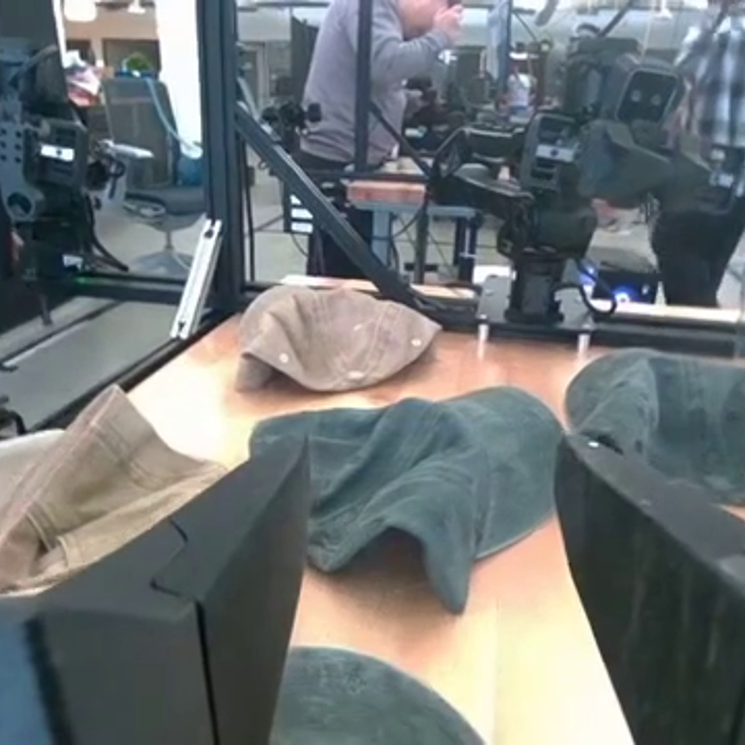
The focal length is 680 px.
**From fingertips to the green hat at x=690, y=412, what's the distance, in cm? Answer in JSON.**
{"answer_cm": 44}

